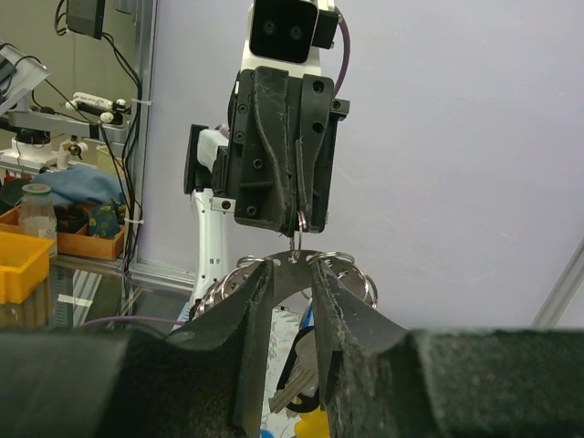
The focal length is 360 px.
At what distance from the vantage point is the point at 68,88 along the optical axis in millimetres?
2179

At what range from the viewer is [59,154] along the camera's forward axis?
1.212 meters

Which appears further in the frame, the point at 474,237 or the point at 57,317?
the point at 474,237

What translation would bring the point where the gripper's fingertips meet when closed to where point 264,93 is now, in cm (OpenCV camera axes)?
(-1.8, -9.7, 6.8)

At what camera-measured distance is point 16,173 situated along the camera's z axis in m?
1.166

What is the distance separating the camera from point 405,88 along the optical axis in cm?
70.1

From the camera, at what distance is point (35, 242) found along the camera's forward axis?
0.691 m

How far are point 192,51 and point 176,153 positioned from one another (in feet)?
0.673

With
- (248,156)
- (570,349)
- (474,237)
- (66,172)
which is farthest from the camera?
(66,172)

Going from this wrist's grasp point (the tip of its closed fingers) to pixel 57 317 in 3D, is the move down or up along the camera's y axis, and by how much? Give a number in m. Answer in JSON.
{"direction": "down", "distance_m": 0.155}

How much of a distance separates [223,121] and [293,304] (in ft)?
1.460

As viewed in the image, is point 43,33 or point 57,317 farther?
point 43,33

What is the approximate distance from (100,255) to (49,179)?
0.970 feet

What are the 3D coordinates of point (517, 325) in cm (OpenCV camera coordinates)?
(56.4, 25.9, 89.5)

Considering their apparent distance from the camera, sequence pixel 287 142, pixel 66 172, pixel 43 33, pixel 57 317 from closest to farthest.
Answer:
pixel 287 142 < pixel 57 317 < pixel 66 172 < pixel 43 33

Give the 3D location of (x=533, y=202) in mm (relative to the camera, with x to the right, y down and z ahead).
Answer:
(524, -46, 777)

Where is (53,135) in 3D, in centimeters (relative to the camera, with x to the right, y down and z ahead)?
(-84.4, -30.6, 123.2)

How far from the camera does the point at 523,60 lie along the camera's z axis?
0.675 metres

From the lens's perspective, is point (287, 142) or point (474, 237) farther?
point (474, 237)

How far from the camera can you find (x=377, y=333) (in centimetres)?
7.5

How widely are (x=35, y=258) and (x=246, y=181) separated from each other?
2.056 ft

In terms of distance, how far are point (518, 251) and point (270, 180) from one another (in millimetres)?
811

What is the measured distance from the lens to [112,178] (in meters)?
0.994

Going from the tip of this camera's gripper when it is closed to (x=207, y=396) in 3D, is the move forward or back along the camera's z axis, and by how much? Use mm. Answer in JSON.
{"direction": "back", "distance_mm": 99}

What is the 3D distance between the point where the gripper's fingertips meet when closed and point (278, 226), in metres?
0.025

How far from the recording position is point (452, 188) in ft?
2.531

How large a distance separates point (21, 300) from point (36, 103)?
364 mm
